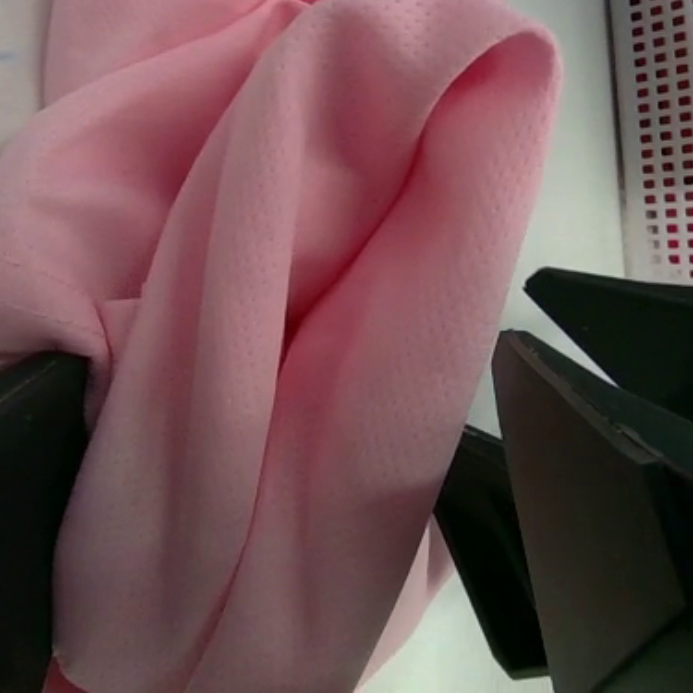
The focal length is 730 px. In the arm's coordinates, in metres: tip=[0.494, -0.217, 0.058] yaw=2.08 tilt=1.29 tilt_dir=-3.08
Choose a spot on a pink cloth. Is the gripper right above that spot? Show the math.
Pink cloth: pixel (259, 204)
Going straight down, the gripper lands at: (185, 345)
Offset right in the picture: about -0.040 m (measured in the arm's xy plane; from this camera angle, the point appears right of the landing spot)
Offset up in the picture: about 0.018 m
Picture right, in the arm's axes = (cos(yaw), sin(yaw)) = (cos(2.08), sin(2.08)) = (-0.487, 0.873)
Picture up, in the arm's axes = (-sin(yaw), cos(yaw)) = (-0.873, -0.487)
Move = offset right * picture right + offset up * picture up = -0.040 * (-0.487, 0.873) + 0.018 * (-0.873, -0.487) = (0.004, -0.044) m
New position = tip + move = (0.494, -0.217) + (0.004, -0.044) = (0.498, -0.261) m
Distance to move = sqrt(0.004^2 + (-0.044)^2) = 0.044 m
Lined up (within 0.02 m)? 0.044 >= 0.02, so no
